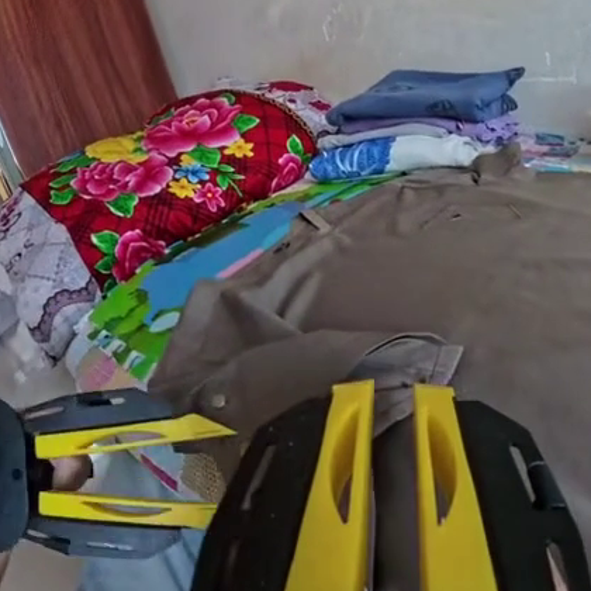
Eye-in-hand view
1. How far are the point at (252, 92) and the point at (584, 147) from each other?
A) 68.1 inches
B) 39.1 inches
B)
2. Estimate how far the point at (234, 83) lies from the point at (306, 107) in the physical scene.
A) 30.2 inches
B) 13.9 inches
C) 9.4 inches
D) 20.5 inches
B)
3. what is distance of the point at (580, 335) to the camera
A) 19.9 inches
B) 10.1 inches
B)
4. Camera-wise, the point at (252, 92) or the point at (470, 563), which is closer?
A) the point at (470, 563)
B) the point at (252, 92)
A)
